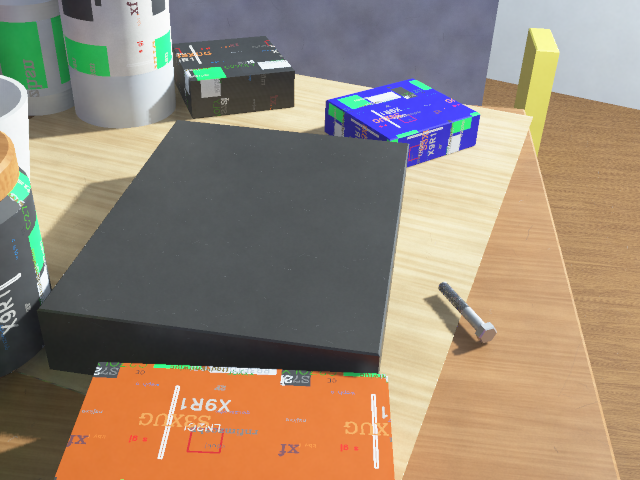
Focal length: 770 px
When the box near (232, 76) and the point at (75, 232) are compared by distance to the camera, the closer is the point at (75, 232).
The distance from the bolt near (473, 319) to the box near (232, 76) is 28.5 cm.
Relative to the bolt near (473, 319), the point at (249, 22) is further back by 58.9 cm.
